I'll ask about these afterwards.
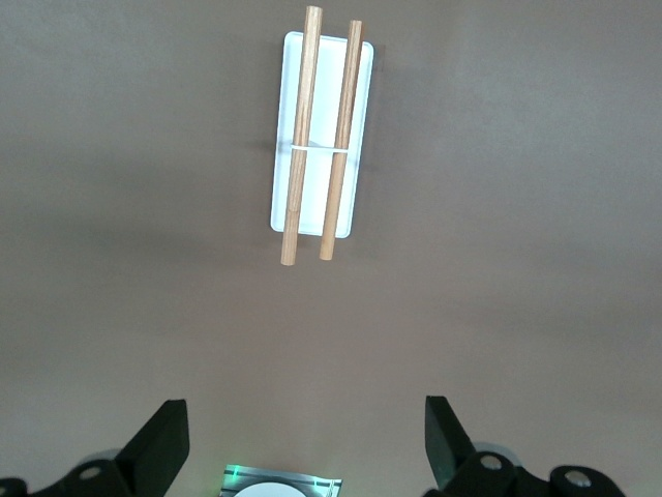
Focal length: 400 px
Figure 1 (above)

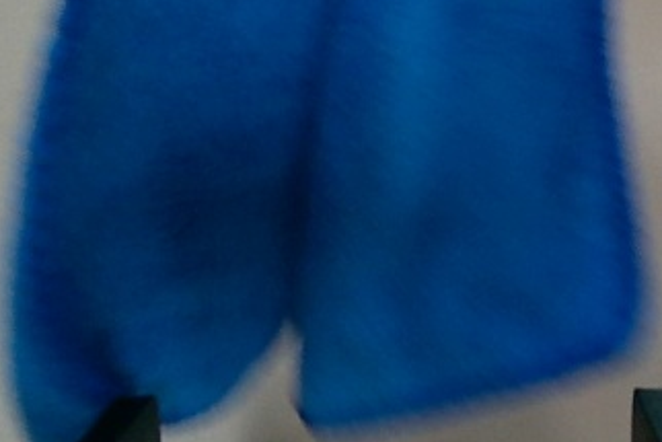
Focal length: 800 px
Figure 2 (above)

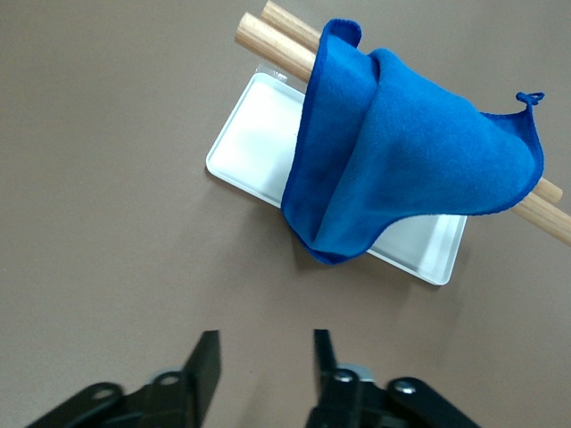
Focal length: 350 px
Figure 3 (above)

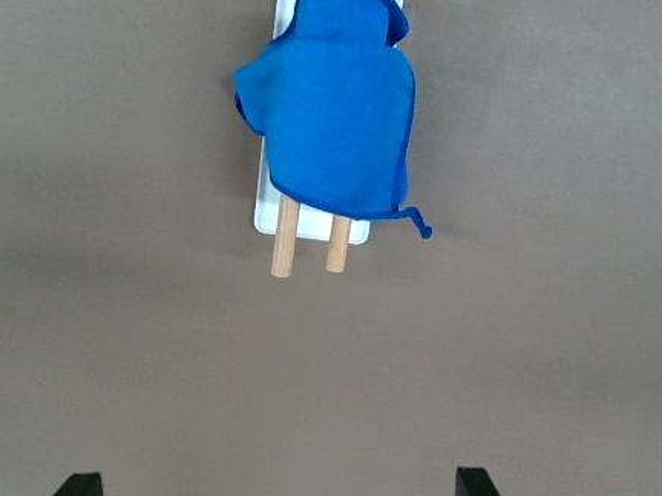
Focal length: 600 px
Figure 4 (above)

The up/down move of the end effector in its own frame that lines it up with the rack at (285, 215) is 0.068 m up.
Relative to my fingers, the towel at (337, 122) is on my right.
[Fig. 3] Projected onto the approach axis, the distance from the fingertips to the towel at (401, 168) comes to 0.029 m.
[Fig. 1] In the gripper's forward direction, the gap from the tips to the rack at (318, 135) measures 0.338 m.
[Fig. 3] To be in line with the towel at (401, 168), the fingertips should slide 0.071 m to the right.
